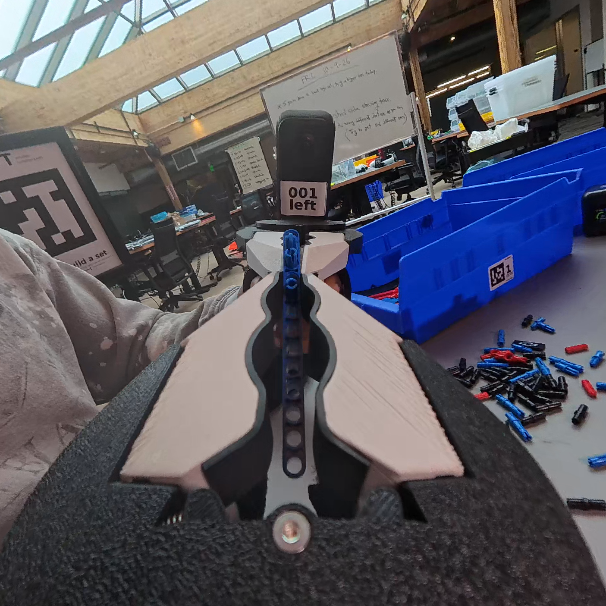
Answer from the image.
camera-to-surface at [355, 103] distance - 2.3 m
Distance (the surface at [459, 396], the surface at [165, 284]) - 3.8 m
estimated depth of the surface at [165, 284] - 3.6 m
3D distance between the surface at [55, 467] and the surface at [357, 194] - 3.2 m
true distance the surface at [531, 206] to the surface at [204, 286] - 4.6 m
